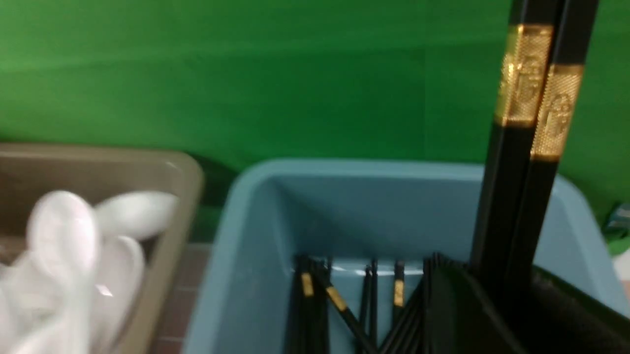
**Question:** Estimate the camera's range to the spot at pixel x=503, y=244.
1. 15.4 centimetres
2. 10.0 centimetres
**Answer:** 2.

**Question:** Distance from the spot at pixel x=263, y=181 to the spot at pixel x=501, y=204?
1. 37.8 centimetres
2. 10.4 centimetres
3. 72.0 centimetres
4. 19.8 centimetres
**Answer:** 4.

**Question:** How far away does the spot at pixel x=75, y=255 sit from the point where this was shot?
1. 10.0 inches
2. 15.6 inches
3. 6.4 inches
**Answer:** 1.

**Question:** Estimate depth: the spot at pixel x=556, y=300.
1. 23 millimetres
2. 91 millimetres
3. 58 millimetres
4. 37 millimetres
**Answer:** 2.

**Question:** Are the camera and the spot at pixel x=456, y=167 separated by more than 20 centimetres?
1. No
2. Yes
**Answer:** 2.

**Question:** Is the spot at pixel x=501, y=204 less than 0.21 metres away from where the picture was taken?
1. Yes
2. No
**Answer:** 1.

